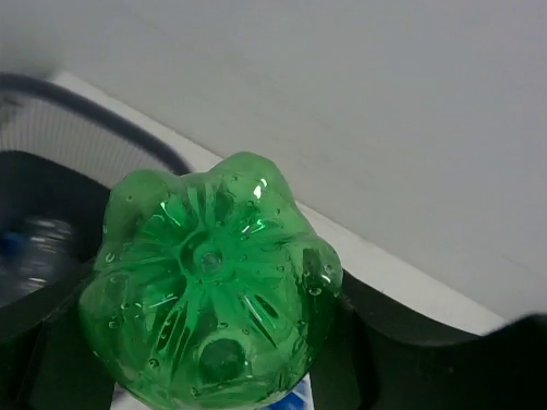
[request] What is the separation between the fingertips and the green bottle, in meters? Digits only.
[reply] 0.060
